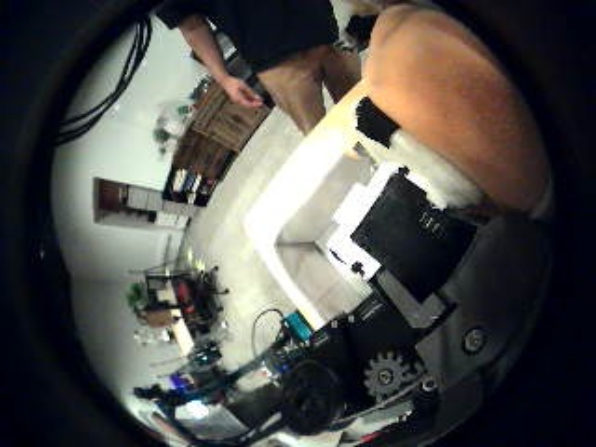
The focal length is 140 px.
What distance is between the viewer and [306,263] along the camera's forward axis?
0.232m

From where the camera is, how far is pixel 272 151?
146.9 centimetres

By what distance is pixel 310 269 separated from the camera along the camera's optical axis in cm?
22.5

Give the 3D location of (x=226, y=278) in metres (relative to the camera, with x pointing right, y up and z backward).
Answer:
(-0.992, -0.809, -1.726)

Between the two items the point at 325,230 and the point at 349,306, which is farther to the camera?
the point at 325,230

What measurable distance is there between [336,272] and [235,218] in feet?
5.552

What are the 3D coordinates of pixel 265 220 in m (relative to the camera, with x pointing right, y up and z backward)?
(-0.091, -0.002, -0.387)

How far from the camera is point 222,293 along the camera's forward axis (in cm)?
163.9

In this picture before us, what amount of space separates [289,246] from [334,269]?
0.364ft

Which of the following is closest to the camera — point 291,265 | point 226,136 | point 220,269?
point 291,265

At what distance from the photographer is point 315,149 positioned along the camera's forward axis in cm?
30.8

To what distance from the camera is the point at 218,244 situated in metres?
1.885

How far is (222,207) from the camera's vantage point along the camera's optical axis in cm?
191.4

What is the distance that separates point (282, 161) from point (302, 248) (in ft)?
4.311

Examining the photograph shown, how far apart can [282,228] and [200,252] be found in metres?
2.766

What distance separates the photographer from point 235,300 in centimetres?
160.4

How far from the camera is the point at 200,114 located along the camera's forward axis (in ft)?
3.750

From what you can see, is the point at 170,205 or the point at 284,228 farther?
the point at 170,205

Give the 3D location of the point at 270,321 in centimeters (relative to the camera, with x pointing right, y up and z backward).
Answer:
(-29.4, -110.7, -131.0)

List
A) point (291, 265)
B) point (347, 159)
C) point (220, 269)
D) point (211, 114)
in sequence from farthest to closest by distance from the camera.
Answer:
point (220, 269) → point (211, 114) → point (291, 265) → point (347, 159)

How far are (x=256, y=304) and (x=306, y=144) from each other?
1672 mm

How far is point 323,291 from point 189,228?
11.483 ft
